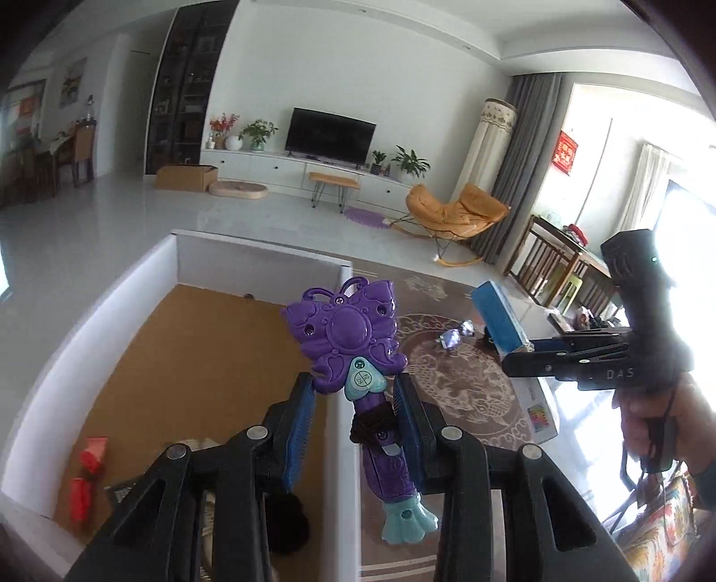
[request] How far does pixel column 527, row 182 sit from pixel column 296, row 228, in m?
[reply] Taking depth into account, pixel column 296, row 228 and pixel column 527, row 182 are 2.261 m apart.
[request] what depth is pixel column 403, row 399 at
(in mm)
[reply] The camera is separated from pixel column 403, row 399 by 102 mm.
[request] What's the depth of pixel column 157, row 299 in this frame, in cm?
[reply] Pixel column 157, row 299 lies at roughly 37.0 cm from the camera.
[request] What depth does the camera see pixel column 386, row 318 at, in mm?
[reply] In this image, the depth of pixel column 386, row 318 is roughly 130 mm.
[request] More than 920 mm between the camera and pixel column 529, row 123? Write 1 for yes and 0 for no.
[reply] 1
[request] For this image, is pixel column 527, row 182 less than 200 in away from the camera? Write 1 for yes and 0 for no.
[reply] 1
